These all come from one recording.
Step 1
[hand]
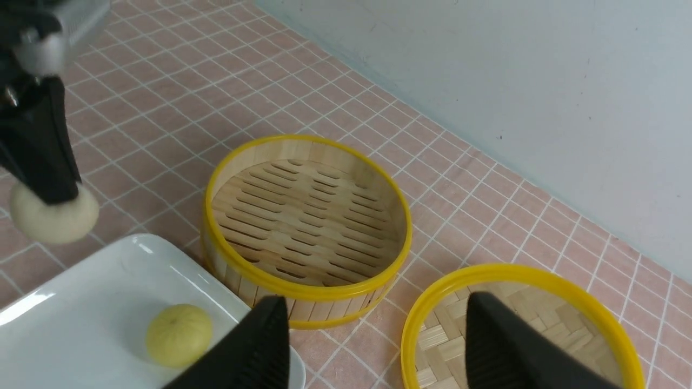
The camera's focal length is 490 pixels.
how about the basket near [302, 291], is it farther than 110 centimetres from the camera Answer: Nope.
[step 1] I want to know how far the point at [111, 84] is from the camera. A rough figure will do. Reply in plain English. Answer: Roughly 67 centimetres from the viewpoint.
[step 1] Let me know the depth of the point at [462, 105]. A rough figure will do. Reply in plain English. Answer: Close to 76 centimetres.
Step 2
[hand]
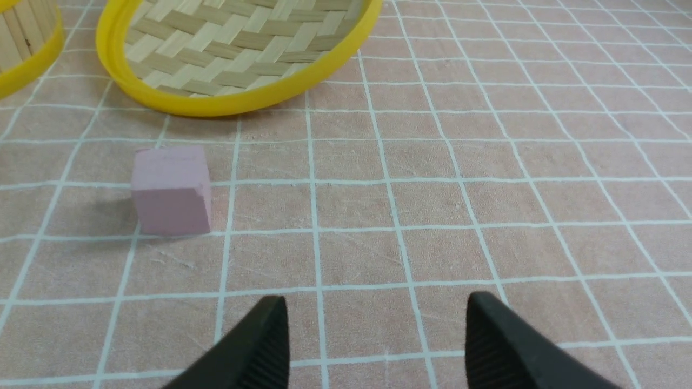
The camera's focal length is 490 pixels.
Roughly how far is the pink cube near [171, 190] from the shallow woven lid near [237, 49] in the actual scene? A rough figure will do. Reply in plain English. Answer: I get 18 centimetres.
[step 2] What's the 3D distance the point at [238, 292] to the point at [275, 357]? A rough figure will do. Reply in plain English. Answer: They're about 15 centimetres apart.
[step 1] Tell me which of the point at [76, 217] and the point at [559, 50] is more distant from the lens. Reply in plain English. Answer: The point at [559, 50] sits farther back.
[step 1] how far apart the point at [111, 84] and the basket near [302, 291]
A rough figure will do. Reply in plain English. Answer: Around 43 centimetres, point to point.
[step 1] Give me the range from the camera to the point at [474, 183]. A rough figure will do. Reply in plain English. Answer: Roughly 72 centimetres from the viewpoint.
